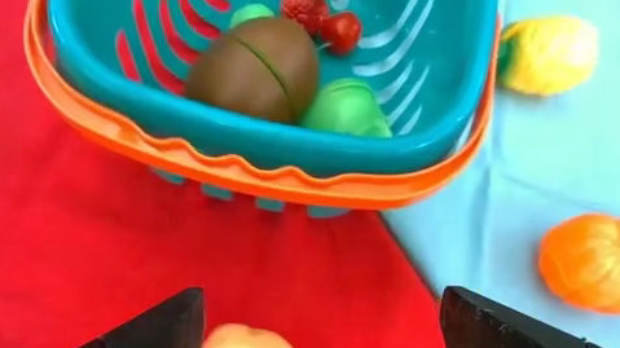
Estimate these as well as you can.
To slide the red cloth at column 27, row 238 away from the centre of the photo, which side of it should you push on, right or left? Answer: right
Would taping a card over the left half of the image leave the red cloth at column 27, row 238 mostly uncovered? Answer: no
